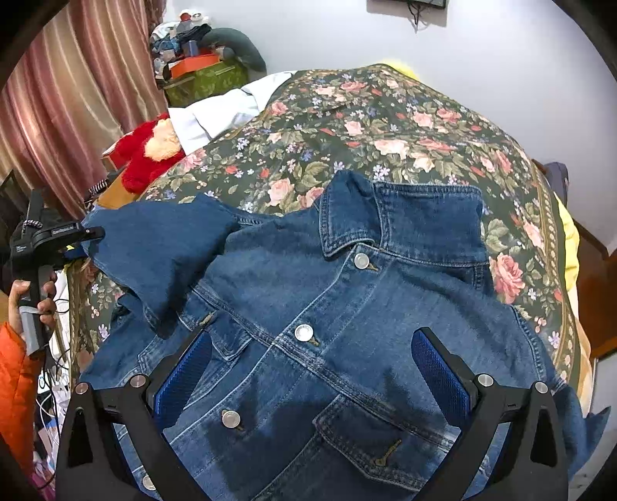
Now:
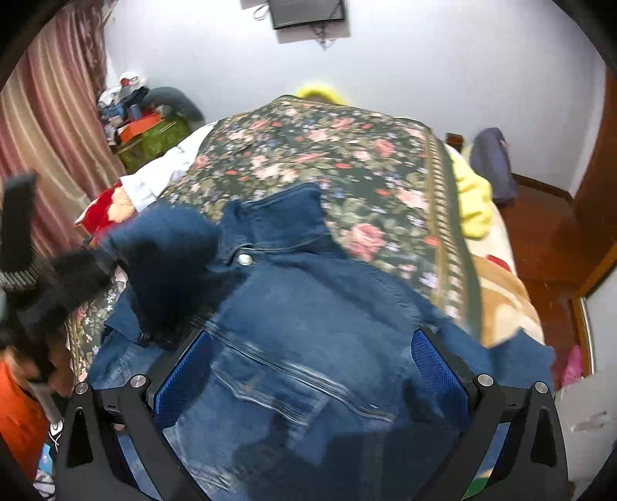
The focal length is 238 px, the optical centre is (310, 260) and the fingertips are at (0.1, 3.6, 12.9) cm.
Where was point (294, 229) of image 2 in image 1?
[446, 243]
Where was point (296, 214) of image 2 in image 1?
[452, 223]
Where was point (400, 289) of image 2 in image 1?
[539, 347]
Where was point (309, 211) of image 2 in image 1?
[471, 226]
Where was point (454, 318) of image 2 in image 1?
[565, 383]
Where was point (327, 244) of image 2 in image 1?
[483, 275]
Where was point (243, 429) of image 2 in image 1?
out of view
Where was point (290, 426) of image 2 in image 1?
out of view
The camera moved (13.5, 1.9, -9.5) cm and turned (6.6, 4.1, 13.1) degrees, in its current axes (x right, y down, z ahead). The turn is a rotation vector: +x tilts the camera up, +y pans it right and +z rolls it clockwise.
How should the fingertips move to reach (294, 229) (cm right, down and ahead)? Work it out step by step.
In image 1: (446, 243)
Lens distortion: too large to triangulate
Estimated depth ≈ 31.0 cm
Right of the camera = (x - centre x) · depth / focal length = (294 - 310) · 31.0 / 238 = -2.1 cm
Down from the camera = (y - centre y) · depth / focal length = (229 - 260) · 31.0 / 238 = -4.0 cm
Offset = (right, down, depth) - fingertips = (-2.1, -4.0, 31.0) - (0.1, 3.6, 12.9) = (-2.2, -7.6, 18.1) cm
Would closing now pinch that exact spot? no
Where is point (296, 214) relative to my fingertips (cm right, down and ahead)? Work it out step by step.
In image 1: (452, 223)
Lens distortion: too large to triangulate
Estimated depth ≈ 30.7 cm
Right of the camera ≈ -1.9 cm
Down from the camera ≈ -6.1 cm
Offset = (right, down, depth) - fingertips = (-1.9, -6.1, 30.7) - (0.1, 3.6, 12.9) = (-2.0, -9.7, 17.8) cm
Would closing now pinch that exact spot? no
